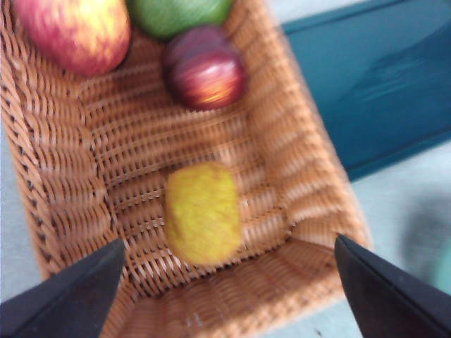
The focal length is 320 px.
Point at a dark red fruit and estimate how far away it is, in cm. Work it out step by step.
Pixel: (204, 74)
Edge pixels: (183, 33), (221, 106)
Span in pixels = √((221 - 183)² + (106 - 33)²) = 82 px
Real span ≈ 5.9 cm
Distance from the camera = focal length × real span / span in pixels = 320 × 5.9 / 82 = 23.0 cm
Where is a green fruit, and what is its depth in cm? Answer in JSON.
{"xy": [177, 13], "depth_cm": 24.0}
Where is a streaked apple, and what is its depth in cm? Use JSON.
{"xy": [70, 32], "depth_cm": 21.2}
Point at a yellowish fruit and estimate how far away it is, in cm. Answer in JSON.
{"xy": [203, 213], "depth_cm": 20.5}
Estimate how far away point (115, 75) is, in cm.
27.1
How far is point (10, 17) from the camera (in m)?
0.22
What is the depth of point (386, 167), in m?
0.29
